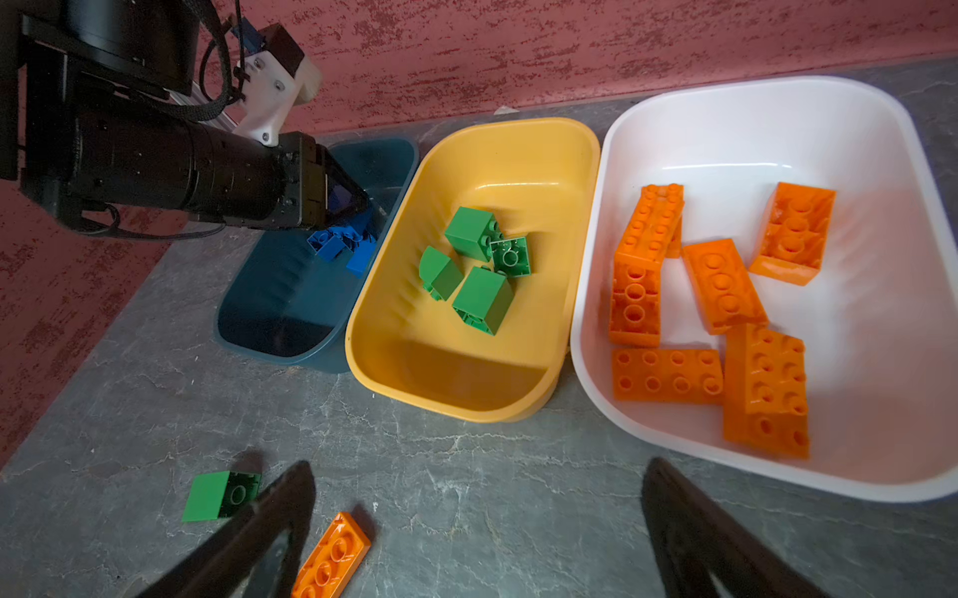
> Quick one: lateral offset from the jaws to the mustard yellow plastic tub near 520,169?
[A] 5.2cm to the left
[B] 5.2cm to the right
[B] 5.2cm to the right
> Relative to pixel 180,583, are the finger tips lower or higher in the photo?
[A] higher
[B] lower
[A] higher
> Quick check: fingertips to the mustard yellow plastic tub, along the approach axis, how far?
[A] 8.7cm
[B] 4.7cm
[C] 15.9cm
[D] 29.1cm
[D] 29.1cm
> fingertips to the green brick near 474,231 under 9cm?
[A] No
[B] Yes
[A] No
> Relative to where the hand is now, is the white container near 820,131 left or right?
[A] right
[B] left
[A] right
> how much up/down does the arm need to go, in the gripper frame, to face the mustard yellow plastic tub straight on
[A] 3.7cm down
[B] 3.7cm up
[B] 3.7cm up
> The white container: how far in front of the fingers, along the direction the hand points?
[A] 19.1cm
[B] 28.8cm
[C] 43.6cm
[A] 19.1cm
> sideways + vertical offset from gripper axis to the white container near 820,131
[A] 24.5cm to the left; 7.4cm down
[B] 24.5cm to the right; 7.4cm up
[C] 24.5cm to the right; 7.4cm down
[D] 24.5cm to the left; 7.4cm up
[B] 24.5cm to the right; 7.4cm up
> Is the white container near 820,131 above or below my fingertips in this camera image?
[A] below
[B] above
[B] above
